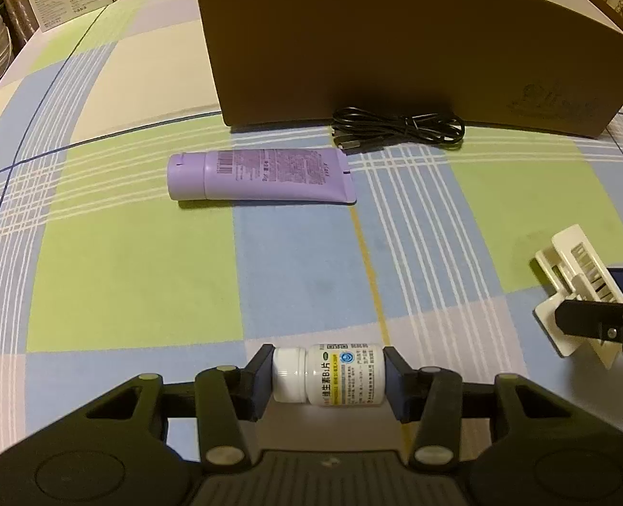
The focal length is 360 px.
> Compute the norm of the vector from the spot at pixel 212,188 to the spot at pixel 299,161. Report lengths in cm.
5.0 cm.
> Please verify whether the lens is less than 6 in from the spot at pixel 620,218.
No.
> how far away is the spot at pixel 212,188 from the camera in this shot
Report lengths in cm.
18.0 cm.
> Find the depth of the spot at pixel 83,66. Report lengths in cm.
27.5 cm.
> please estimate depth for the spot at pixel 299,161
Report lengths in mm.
196 mm.
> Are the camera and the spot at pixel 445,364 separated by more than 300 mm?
No.
